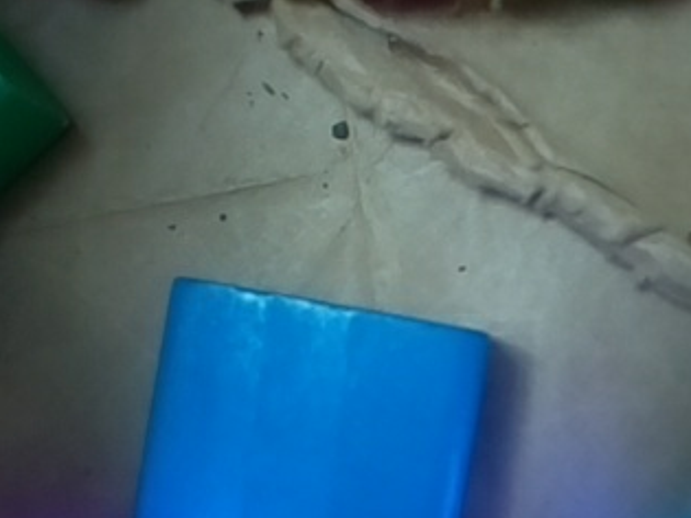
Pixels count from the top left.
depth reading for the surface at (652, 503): 8.4 centimeters
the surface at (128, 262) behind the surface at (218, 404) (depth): 2.1 centimeters
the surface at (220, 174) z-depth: 9.8 centimeters
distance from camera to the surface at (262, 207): 9.7 centimeters
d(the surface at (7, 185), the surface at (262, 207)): 3.6 centimeters
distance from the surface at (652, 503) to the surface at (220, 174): 6.9 centimeters
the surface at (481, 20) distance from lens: 9.7 centimeters
